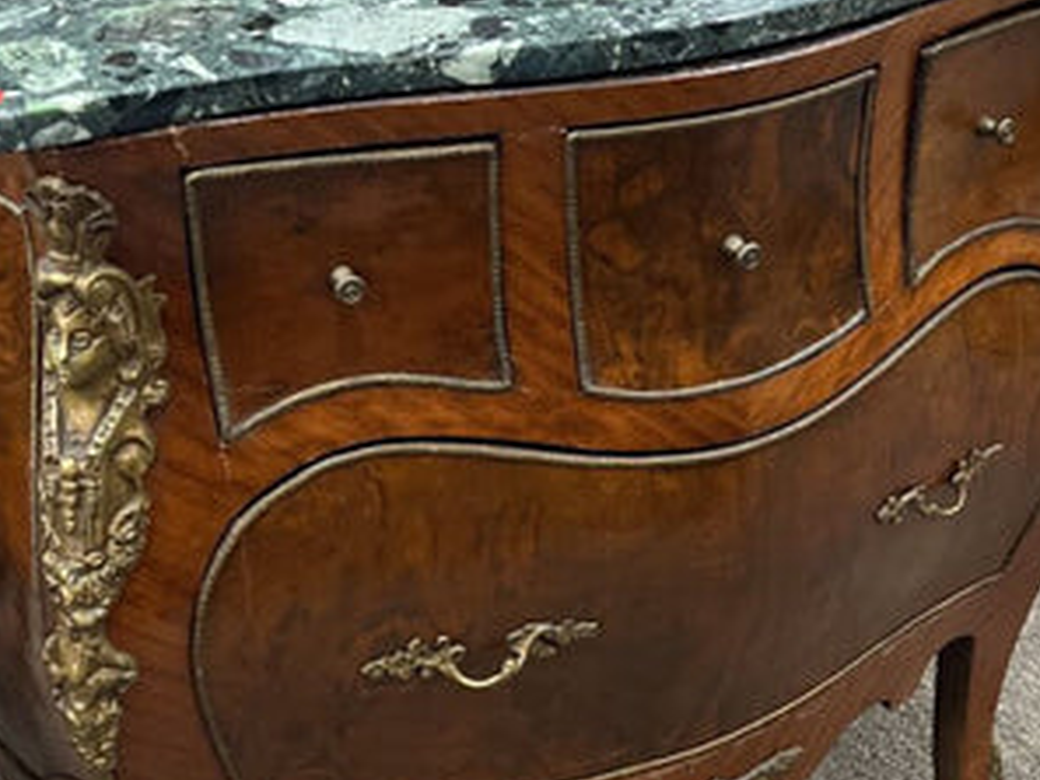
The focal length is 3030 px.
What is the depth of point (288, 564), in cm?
179.4
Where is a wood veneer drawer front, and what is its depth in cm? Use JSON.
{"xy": [621, 575], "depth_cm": 189.9}
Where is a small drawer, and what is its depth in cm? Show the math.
Pixel: (716, 239)
Endpoints: (579, 351), (870, 103)
Span in the image = sqrt((870 - 579)**2 + (351 - 103)**2) = 382 px
True span ~ 23.0 cm
Distance from the camera = focal length * true span / span in the image = 3030 * 23.0 / 382 = 182.4 cm
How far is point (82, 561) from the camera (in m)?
1.72
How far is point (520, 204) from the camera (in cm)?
175.8
